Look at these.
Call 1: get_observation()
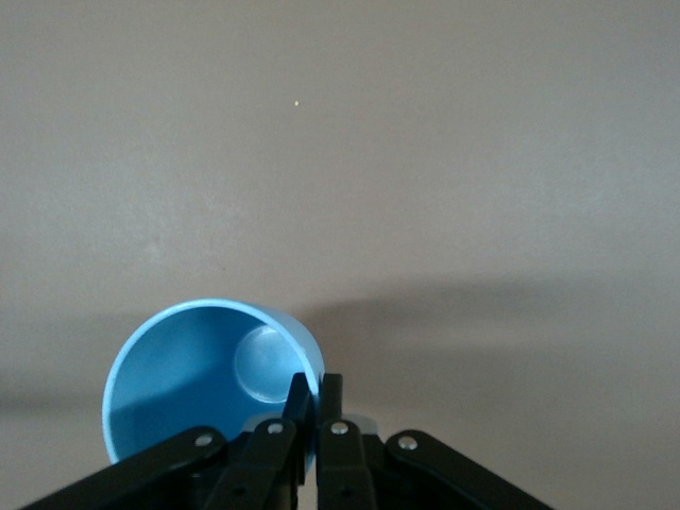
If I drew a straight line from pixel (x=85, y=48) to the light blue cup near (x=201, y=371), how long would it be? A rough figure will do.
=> roughly 26 cm
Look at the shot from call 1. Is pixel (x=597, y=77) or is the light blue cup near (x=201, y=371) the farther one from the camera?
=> I'd go with pixel (x=597, y=77).
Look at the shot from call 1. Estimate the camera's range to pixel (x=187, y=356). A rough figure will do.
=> That's 18 cm.
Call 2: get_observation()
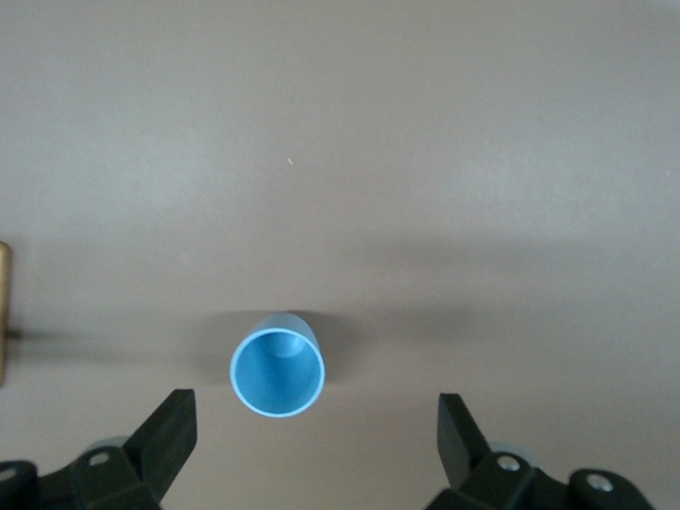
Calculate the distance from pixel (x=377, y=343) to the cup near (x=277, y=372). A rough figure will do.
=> Straight line: 11 cm.
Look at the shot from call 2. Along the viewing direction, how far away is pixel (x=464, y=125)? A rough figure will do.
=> Roughly 44 cm.
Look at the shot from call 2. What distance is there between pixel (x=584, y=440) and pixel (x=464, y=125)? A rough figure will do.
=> Roughly 41 cm in a straight line.
